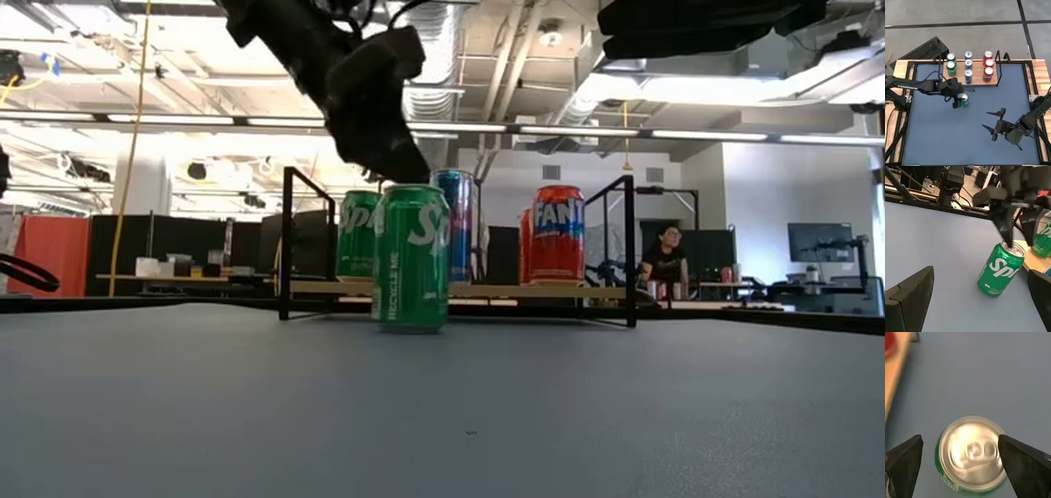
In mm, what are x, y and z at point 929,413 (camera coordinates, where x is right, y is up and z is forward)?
(-66, 2, 245)

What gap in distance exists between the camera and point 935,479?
205 millimetres

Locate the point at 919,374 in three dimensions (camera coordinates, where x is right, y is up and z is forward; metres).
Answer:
(-0.093, 0.078, 0.275)

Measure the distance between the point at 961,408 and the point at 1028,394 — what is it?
11.8cm

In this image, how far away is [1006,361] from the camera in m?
0.297

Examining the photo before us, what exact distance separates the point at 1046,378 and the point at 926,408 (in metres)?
0.220

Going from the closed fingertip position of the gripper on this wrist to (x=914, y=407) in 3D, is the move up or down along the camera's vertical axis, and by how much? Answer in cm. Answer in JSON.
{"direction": "up", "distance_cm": 3.3}

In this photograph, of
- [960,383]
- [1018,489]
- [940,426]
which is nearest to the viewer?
[1018,489]

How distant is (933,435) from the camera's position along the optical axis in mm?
231

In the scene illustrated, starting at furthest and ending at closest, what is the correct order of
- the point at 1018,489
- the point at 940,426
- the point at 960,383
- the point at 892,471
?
1. the point at 960,383
2. the point at 940,426
3. the point at 1018,489
4. the point at 892,471

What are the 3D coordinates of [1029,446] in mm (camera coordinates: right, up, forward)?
(34, -18, 91)

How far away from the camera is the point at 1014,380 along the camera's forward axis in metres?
0.282

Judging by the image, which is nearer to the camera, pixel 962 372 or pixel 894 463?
pixel 894 463

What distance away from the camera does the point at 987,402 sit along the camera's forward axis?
26.0cm

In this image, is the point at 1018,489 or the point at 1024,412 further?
the point at 1024,412

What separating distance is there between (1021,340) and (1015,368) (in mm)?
73

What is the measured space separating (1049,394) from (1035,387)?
2.5 cm

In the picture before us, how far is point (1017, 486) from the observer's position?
8.7cm

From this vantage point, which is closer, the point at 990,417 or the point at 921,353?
the point at 990,417

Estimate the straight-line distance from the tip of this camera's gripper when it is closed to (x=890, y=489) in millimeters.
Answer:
60

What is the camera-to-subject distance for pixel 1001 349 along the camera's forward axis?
309 millimetres

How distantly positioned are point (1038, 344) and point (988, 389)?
5.83 inches

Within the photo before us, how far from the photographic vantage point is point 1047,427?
250 millimetres

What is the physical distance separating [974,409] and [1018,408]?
0.072 metres

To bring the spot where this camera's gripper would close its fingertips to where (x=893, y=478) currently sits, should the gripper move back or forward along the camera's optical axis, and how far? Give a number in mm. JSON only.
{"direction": "back", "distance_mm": 51}

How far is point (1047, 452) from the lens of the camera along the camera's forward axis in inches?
9.24

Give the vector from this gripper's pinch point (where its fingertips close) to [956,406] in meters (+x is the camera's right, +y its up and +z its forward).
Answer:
(-0.015, 0.034, 0.144)
